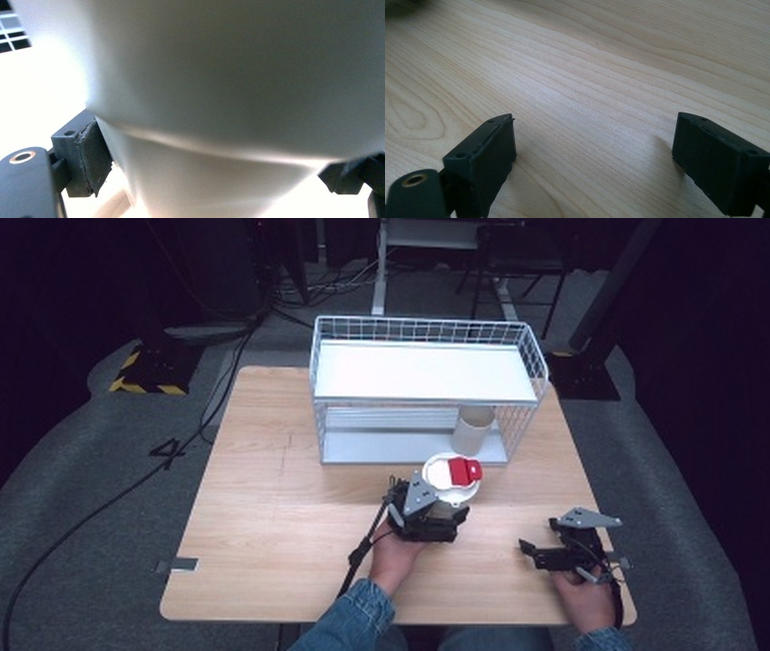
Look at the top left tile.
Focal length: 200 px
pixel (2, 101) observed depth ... 0.215 m
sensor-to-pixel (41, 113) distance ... 0.208 m
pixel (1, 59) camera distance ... 0.297 m
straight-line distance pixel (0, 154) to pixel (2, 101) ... 0.083 m
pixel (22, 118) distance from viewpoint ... 0.199 m
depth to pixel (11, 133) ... 0.184 m
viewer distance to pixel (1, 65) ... 0.281 m
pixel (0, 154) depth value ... 0.164 m
